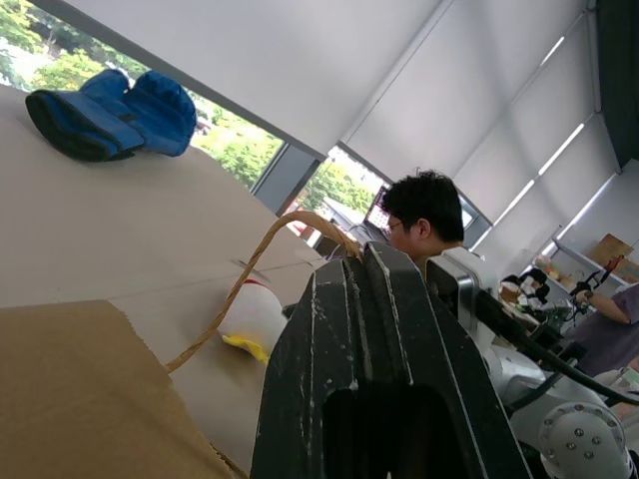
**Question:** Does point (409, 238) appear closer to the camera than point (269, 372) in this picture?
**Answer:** No

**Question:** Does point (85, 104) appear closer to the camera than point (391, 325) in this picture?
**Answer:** No

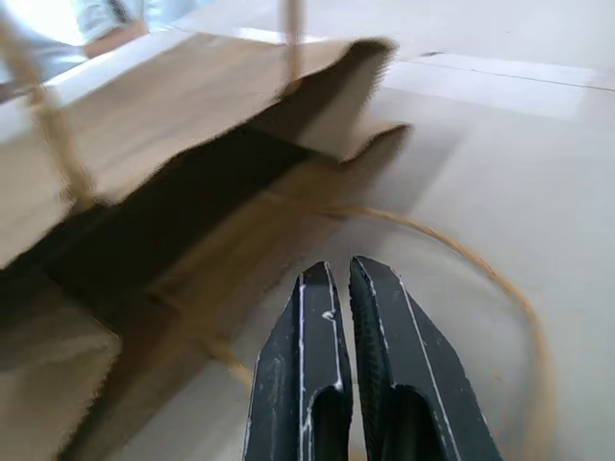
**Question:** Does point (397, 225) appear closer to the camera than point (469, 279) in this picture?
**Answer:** No

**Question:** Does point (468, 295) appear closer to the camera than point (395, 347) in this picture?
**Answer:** No

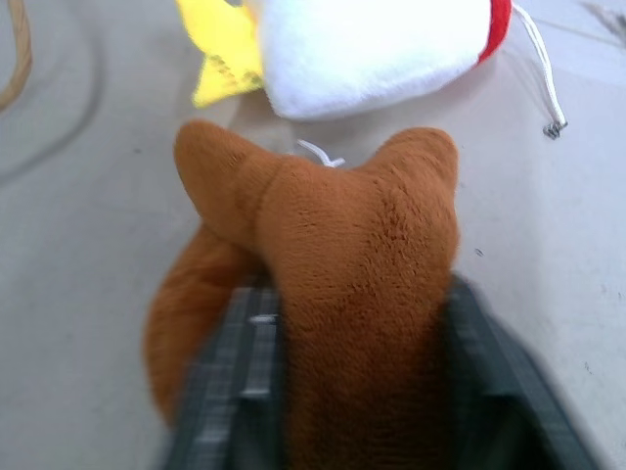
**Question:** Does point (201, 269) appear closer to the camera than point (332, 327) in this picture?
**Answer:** No

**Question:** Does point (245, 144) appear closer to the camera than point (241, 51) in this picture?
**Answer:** Yes

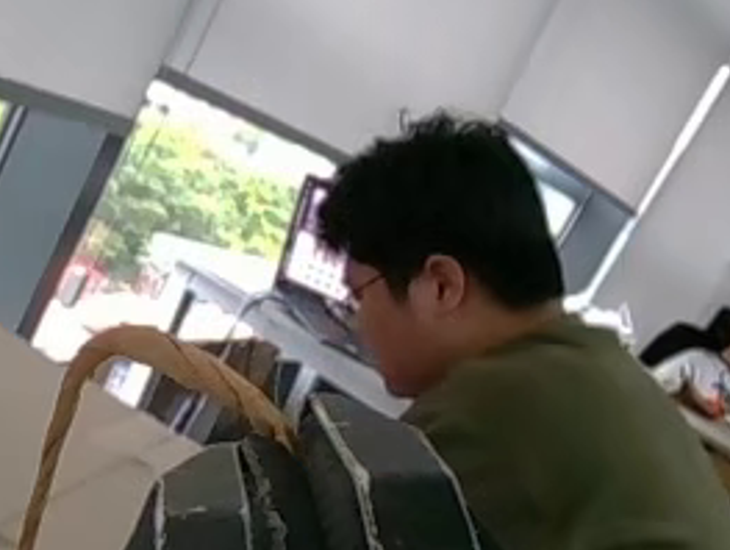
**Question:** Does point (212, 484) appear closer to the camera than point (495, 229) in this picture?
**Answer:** Yes

